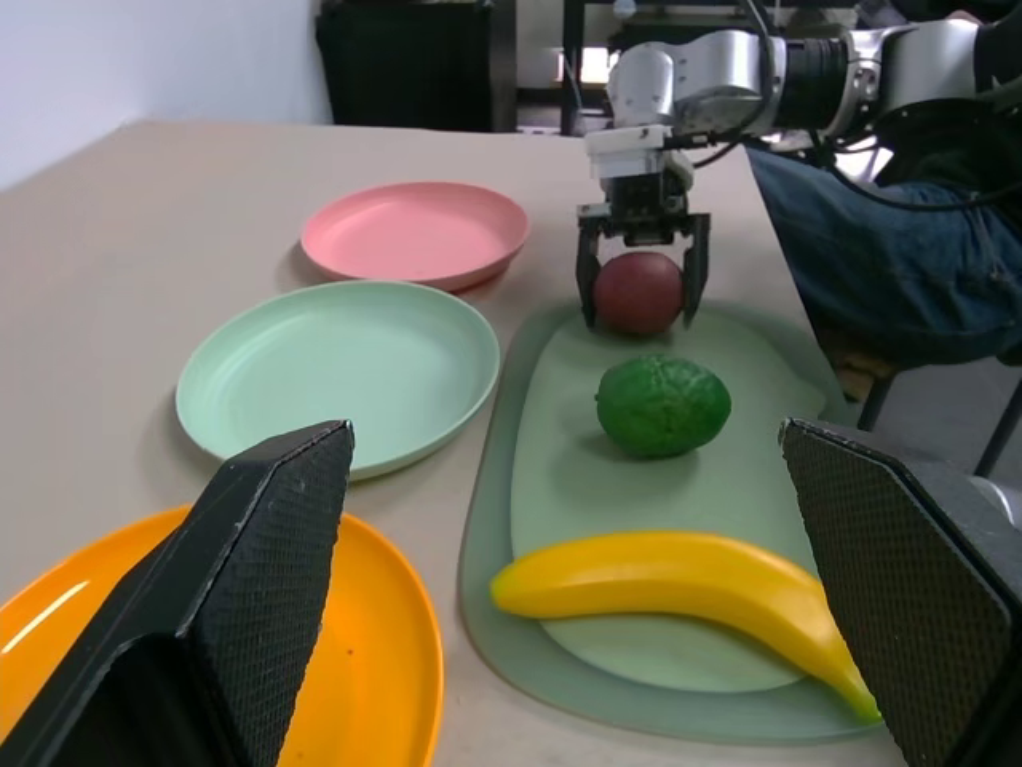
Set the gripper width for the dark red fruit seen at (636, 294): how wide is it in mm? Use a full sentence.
The physical width of the dark red fruit seen at (636, 294) comes out to 56 millimeters.

